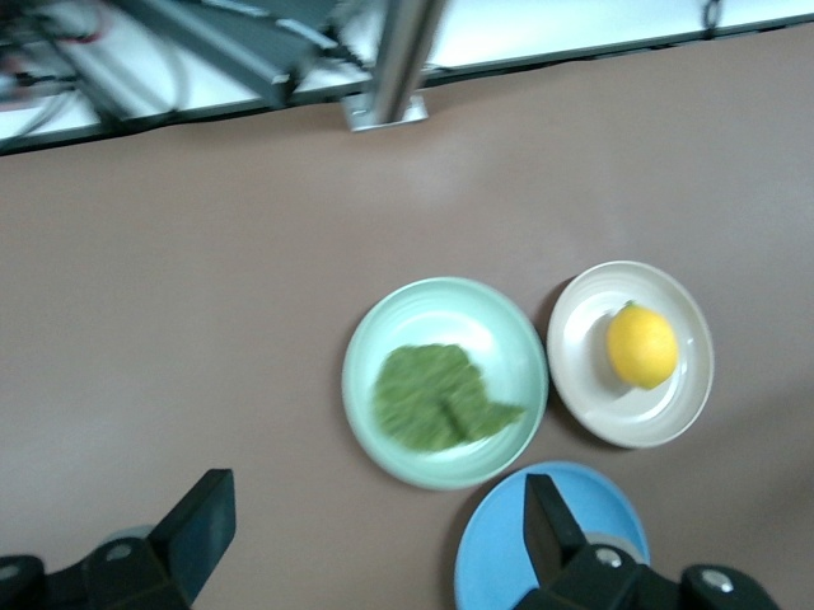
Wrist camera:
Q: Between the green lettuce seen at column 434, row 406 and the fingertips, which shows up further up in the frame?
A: The green lettuce seen at column 434, row 406 is further up in the frame.
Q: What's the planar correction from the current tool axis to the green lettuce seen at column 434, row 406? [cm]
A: The sideways and vertical offset from the gripper's axis to the green lettuce seen at column 434, row 406 is 3.2 centimeters right and 5.7 centimeters down.
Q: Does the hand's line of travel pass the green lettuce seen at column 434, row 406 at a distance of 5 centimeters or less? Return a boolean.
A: false
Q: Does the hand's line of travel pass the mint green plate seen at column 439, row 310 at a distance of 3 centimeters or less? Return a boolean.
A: false
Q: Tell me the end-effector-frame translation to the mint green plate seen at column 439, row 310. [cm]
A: Go 3.9 centimeters right, 3.2 centimeters up and 34.9 centimeters forward.
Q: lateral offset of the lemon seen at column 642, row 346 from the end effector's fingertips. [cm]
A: Probably 24.7 centimeters right.
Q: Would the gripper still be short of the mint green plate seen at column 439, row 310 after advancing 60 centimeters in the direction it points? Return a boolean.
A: false
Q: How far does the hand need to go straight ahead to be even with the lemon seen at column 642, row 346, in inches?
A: 13.4 inches in the pointing direction.
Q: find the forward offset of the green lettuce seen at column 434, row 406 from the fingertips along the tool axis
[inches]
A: Roughly 12.1 inches.
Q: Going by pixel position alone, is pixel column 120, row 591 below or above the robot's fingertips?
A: In the photo, pixel column 120, row 591 is below the robot's fingertips.
